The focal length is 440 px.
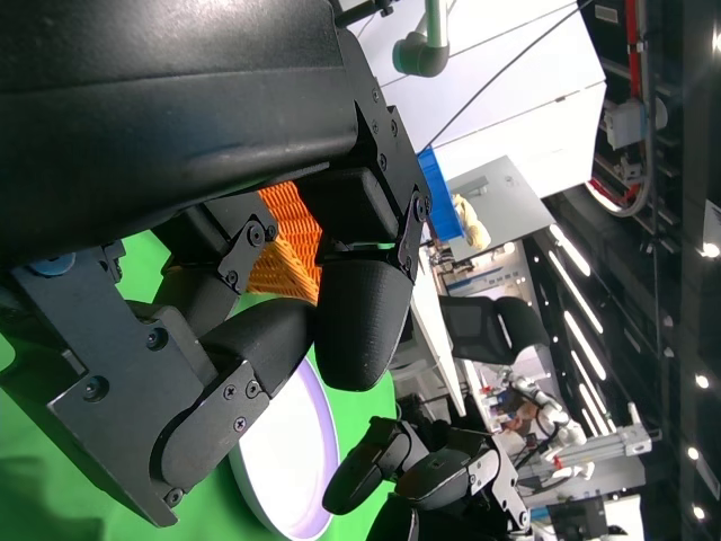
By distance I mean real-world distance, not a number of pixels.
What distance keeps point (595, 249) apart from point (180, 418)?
535.7 centimetres

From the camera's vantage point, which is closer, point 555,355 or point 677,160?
point 677,160

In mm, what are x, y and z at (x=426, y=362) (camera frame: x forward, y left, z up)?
(1422, -186, -291)

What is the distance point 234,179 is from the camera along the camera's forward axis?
0.067m

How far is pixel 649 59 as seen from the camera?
10.286 ft

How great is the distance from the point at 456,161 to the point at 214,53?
1967 millimetres

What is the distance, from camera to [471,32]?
1.649m

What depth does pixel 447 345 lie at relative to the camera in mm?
1738

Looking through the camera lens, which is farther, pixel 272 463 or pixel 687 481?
pixel 687 481

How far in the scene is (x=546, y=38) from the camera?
1.671 meters

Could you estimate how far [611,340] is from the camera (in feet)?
16.457

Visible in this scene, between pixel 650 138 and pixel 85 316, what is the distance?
420.6 centimetres

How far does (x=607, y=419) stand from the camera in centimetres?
494.7

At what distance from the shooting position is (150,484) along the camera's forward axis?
78mm

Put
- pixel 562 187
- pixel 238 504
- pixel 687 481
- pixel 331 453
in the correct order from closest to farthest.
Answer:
pixel 238 504
pixel 331 453
pixel 562 187
pixel 687 481

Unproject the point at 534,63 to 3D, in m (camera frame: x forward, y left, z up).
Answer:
(1.710, -0.648, 0.812)

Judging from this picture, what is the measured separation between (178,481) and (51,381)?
3.0 cm

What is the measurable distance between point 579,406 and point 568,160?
3.903 metres

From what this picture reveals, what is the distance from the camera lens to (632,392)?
16.494 feet

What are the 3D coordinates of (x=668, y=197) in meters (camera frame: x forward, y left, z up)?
(3.669, -2.521, 0.621)

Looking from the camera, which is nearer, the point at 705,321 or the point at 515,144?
the point at 515,144

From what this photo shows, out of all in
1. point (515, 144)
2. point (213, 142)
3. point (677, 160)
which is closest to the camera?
point (213, 142)

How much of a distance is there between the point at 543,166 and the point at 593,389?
13.055 ft
